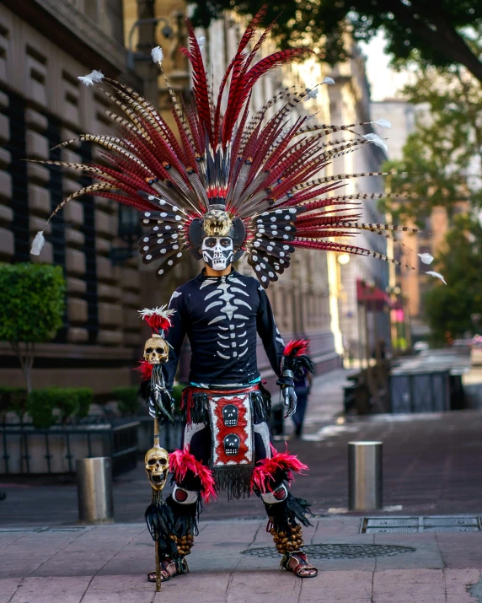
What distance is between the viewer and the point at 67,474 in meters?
13.3

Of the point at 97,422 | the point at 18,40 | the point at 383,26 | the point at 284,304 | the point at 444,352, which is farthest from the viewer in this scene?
the point at 444,352

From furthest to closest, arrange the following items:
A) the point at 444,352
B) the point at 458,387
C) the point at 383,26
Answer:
the point at 444,352, the point at 458,387, the point at 383,26

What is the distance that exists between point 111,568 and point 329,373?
41.8 meters

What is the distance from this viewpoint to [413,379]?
27781 millimetres

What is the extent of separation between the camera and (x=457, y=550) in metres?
7.12

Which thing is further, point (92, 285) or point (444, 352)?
point (444, 352)

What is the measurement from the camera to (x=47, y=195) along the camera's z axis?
685 inches

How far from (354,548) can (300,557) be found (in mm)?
997

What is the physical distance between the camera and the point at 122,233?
65.2 feet

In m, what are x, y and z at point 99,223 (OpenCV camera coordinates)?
(-2.48, -1.36, 20.33)

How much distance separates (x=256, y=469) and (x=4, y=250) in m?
9.29

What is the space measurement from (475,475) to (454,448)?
3519mm

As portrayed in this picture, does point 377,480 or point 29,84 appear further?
point 29,84

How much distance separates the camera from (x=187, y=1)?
2055 cm

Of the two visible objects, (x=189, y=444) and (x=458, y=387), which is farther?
(x=458, y=387)

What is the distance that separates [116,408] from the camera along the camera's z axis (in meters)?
17.3

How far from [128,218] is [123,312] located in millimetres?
3072

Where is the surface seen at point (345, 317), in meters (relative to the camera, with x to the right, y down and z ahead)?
(5.85, 0.89, 64.88)

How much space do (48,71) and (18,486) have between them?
7.61 metres

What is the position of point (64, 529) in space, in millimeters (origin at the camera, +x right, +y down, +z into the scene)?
(-1375, 1772, 9055)

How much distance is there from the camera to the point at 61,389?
531 inches

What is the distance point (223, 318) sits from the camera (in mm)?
6906
